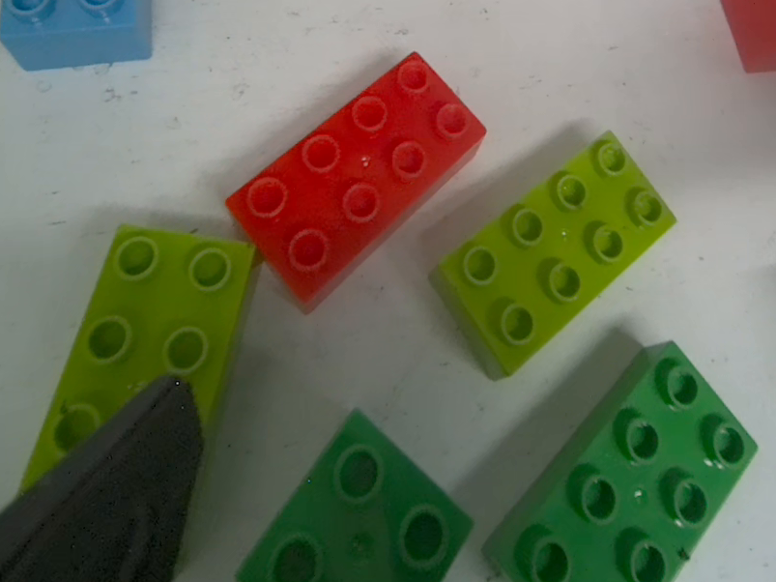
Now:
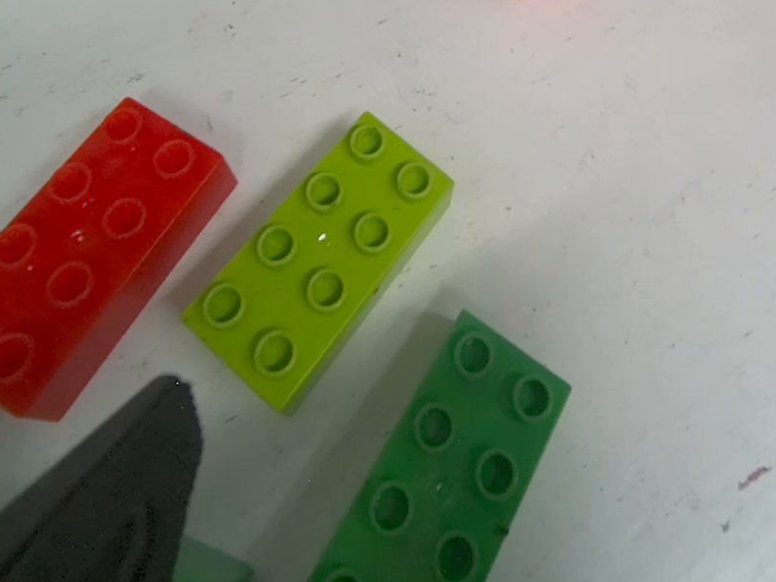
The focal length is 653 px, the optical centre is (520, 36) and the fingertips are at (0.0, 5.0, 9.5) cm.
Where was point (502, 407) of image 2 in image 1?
[701, 443]
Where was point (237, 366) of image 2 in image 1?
[484, 323]
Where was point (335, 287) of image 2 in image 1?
[571, 282]
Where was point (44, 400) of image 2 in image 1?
[320, 295]
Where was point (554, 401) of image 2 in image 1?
[745, 454]
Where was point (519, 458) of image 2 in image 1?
[710, 496]
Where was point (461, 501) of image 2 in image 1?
[657, 516]
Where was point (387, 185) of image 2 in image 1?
[623, 203]
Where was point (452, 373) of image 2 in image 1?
[660, 397]
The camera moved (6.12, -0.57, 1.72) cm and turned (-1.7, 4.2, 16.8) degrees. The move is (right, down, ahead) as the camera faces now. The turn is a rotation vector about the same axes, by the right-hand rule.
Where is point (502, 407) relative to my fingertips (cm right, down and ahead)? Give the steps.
Same point in image 1: (701, 443)
Lens distortion: small
With the camera's turn undone = (701, 443) rotated by (1.7, -4.2, -16.8) degrees = (751, 348)
Disparity in x = 751 - 502 = 249 px
Pixels from centre = 751 - 520 = 231 px
Depth = (focal length * move right - pixels from centre * move ahead) / disparity = (653 * 6.12 - 231 * 1.72) / 249 = (3996.36 - 397.32) / 249 = 3599.04 / 249 = 14.5 cm
Right of the camera: about -0.4 cm
Down from the camera: about 7.7 cm
From the fingertips = (right, down, depth) - fingertips = (-0.4, 7.7, 14.5) - (0.0, 5.0, 9.5) = (-0.4, 2.7, 5.0) cm
Between the fingers? no
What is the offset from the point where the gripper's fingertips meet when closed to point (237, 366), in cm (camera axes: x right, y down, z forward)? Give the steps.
Same point in image 1: (484, 323)
Lens distortion: small
With the camera's turn undone = (484, 323) rotated by (1.7, -4.2, -16.8) degrees = (518, 306)
Disparity in x = 518 - 237 = 281 px
Pixels from centre = 518 - 520 = -2 px
Depth = (focal length * move right - pixels from centre * move ahead) / disparity = (653 * 6.12 - (-2) * 1.72) / 281 = (3996.36 - (-3.44)) / 281 = 3999.8 / 281 = 14.2 cm
Right of the camera: about -6.2 cm
Down from the camera: about 6.7 cm
From the fingertips = (right, down, depth) - fingertips = (-6.2, 6.7, 14.2) - (0.0, 5.0, 9.5) = (-6.2, 1.7, 4.7) cm
Between the fingers? no
